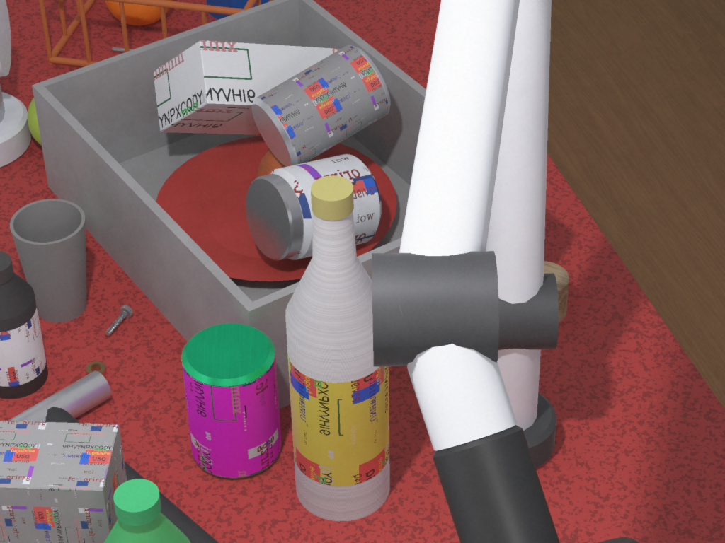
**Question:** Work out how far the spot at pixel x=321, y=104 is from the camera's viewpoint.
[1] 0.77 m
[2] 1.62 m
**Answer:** 2

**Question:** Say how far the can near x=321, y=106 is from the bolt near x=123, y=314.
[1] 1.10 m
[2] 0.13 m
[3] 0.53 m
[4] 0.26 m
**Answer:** 4

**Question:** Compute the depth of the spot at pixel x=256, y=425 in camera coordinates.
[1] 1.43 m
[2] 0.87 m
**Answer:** 1

